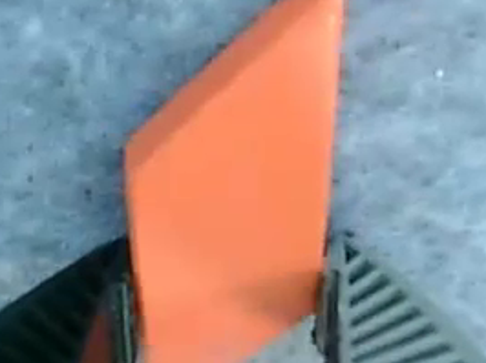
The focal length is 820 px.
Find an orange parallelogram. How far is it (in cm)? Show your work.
Pixel: (229, 168)
Opposite edges: (126, 179), (329, 194)
Size in the image = sqrt((329 - 126)**2 + (194 - 179)**2) = 204 px
Physical size ~ 2.8 cm
Depth = focal length * physical size / size in the image = 820 * 2.8 / 204 = 11.3 cm
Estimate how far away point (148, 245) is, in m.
0.117
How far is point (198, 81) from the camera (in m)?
0.107
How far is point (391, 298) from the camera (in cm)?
10.6
